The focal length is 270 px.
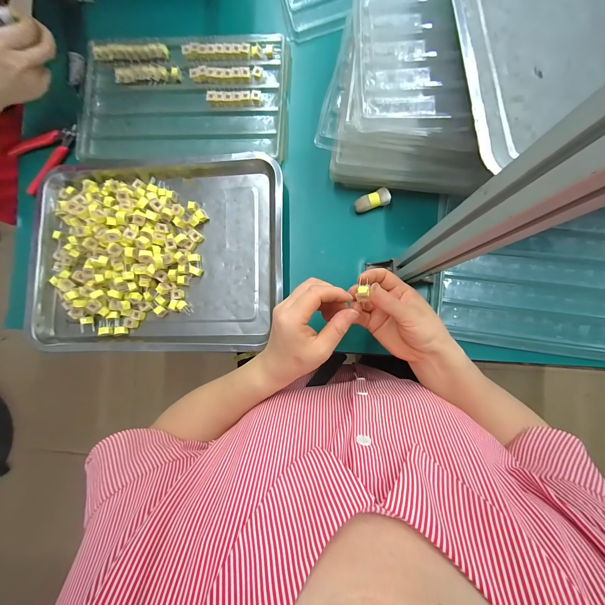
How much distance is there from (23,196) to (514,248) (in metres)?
0.76

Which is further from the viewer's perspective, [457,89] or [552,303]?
[552,303]

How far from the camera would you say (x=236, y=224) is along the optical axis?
407 millimetres

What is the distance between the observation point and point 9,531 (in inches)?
49.46

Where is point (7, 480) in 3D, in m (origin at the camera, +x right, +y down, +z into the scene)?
(-1.326, 0.799, 1.200)

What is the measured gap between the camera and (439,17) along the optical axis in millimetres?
321

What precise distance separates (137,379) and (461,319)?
1361 mm

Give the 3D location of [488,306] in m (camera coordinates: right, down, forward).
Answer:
(0.257, 0.005, 0.369)

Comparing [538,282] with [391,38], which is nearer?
[391,38]

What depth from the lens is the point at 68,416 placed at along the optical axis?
117.9cm

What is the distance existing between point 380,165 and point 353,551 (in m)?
0.39

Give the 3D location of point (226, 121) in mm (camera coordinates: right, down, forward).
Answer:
(-122, -291, 429)

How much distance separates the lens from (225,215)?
41.0 cm

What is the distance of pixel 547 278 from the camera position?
360 millimetres

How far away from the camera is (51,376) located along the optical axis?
1.08m

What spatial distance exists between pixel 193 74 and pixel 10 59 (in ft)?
0.71

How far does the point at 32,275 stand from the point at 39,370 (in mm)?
961

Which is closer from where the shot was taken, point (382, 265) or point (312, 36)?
point (382, 265)

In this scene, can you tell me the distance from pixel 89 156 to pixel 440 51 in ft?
1.72

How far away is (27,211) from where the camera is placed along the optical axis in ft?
1.45

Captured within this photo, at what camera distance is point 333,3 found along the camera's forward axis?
419 millimetres

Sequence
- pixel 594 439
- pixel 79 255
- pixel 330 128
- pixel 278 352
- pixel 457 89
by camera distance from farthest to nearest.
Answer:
pixel 594 439
pixel 79 255
pixel 330 128
pixel 457 89
pixel 278 352

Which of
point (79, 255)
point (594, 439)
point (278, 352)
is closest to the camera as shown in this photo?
point (278, 352)
